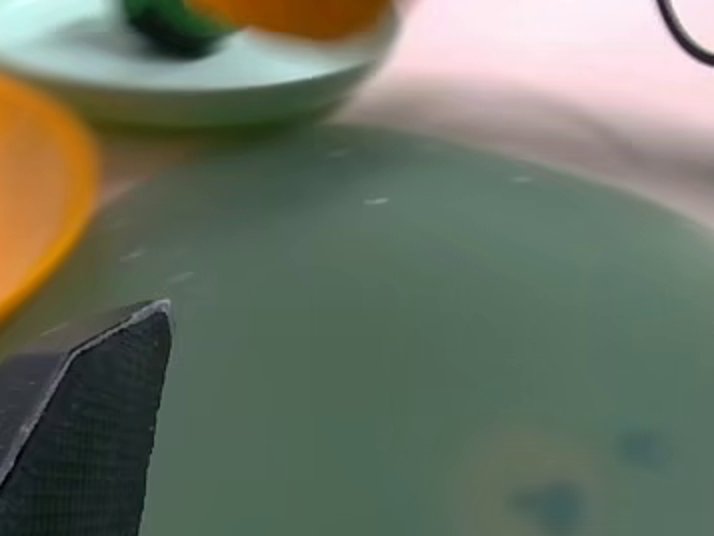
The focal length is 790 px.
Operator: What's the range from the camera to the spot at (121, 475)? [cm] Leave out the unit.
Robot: 8.3
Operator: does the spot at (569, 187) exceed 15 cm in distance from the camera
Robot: Yes
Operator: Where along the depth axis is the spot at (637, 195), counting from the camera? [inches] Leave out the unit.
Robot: 11.6
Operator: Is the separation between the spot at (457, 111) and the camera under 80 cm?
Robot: Yes
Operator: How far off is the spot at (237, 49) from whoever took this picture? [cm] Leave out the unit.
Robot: 36.5
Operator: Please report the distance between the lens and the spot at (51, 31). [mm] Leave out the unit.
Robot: 355
